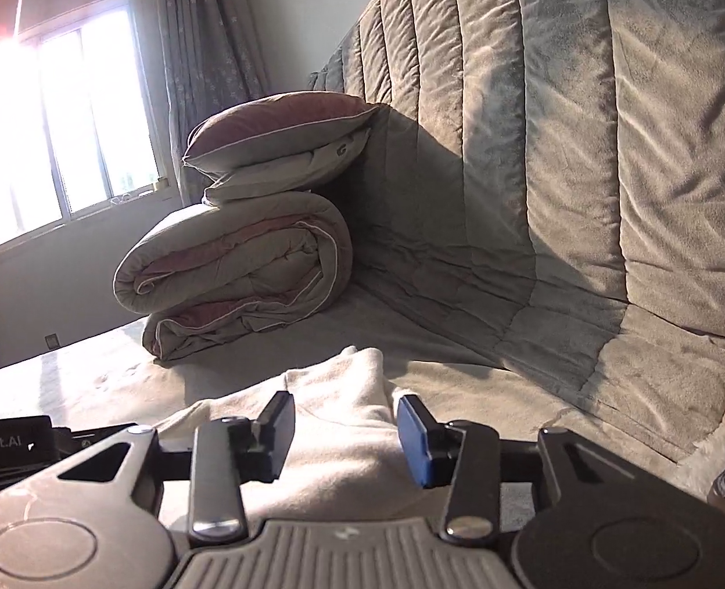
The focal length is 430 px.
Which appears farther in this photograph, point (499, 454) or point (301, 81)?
point (301, 81)

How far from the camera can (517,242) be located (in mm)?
490

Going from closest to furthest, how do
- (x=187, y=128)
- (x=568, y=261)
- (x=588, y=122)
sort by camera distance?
(x=588, y=122) < (x=568, y=261) < (x=187, y=128)

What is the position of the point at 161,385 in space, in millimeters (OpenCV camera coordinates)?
(-359, 163, 704)

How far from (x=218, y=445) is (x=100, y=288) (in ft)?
8.20

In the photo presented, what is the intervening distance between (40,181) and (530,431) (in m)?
2.76

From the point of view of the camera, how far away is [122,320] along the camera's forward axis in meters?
2.17

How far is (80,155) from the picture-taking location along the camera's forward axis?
2071 mm

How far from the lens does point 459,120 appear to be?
571 mm

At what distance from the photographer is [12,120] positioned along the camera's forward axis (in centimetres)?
183.4

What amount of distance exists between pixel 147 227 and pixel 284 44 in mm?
1231

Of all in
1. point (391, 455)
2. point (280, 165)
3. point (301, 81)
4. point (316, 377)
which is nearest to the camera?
point (391, 455)

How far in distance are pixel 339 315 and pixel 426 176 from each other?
0.985ft

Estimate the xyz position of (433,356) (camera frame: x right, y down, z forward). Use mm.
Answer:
(88, 77, 530)

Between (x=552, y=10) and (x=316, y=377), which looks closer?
(x=316, y=377)

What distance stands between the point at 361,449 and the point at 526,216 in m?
0.39

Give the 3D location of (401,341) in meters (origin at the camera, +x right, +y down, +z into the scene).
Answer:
(0.055, 0.066, 0.609)

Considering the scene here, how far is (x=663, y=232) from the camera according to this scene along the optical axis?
28.9cm

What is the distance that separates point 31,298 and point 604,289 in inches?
105.00

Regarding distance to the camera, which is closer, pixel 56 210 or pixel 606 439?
pixel 606 439

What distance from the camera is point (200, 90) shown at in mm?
1987

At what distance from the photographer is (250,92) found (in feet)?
6.98

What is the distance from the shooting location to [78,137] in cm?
204.4
